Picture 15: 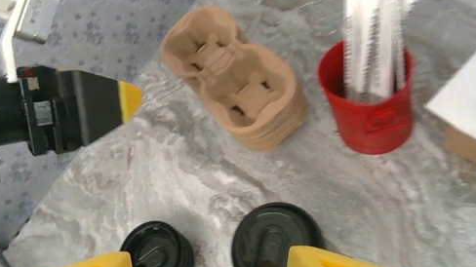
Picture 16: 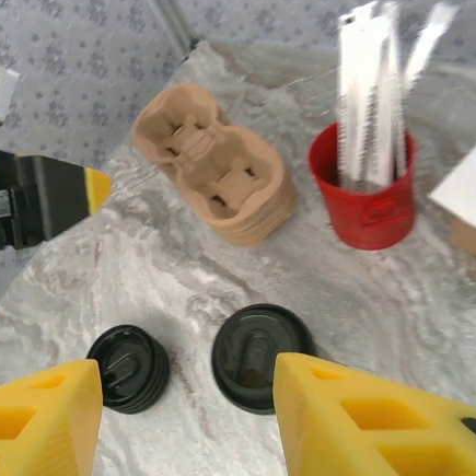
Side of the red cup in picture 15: right.
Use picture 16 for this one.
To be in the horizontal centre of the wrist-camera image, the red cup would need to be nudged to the left.
